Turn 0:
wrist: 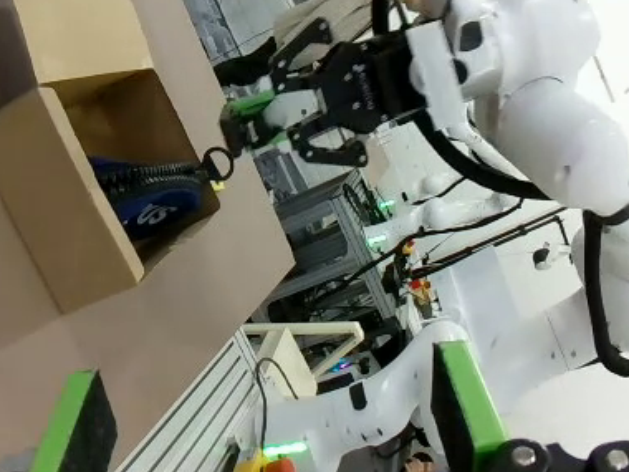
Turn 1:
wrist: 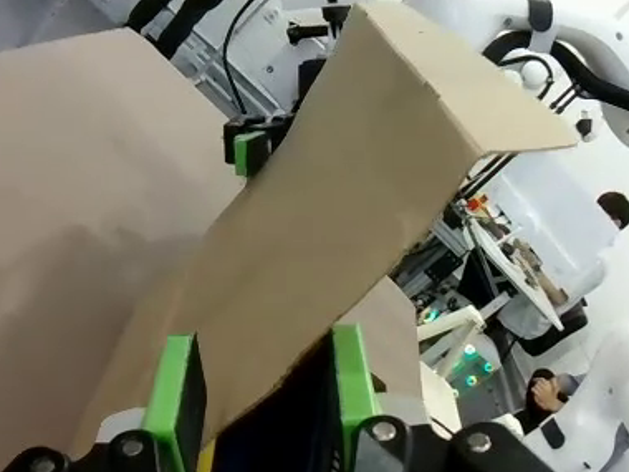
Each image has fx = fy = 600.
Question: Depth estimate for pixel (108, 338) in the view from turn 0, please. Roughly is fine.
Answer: 54 centimeters.

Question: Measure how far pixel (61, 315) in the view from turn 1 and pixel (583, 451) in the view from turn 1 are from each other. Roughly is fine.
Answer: 69 centimeters.

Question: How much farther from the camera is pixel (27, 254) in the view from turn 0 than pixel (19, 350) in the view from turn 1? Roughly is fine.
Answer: 16 centimeters.

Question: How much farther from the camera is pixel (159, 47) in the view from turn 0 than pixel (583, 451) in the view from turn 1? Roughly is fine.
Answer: 18 centimeters.

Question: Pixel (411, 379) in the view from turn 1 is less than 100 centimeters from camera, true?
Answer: Yes.

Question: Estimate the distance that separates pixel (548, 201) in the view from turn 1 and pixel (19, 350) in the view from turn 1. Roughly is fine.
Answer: 245 centimeters.

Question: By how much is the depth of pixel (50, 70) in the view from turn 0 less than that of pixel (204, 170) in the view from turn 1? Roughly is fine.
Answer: 23 centimeters.

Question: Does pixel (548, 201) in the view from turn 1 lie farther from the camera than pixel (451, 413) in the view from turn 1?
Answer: Yes.

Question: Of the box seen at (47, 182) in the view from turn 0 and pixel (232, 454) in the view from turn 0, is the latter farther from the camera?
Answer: Yes.

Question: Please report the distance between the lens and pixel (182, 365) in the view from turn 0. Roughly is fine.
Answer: 65 centimeters.

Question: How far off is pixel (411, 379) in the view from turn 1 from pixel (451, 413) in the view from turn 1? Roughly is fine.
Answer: 58 centimeters.

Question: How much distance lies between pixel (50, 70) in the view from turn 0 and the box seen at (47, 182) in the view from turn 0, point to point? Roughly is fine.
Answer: 9 centimeters.

